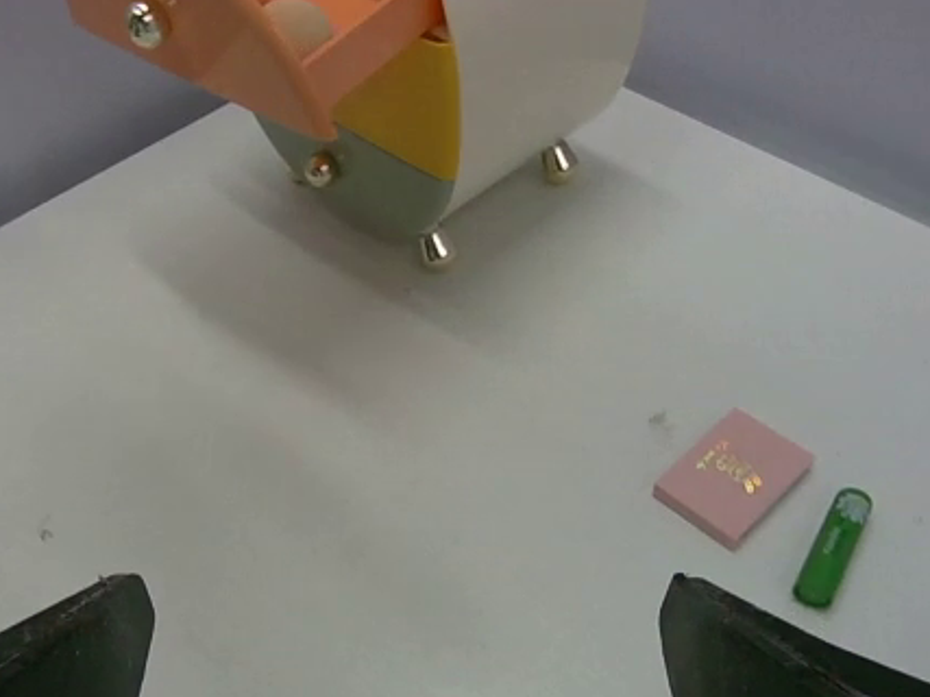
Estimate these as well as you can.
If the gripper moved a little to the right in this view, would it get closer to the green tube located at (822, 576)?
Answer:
yes
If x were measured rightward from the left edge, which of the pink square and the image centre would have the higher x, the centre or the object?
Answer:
the object
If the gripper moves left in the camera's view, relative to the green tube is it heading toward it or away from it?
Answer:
away from it
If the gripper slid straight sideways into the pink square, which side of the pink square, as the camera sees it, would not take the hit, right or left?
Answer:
right
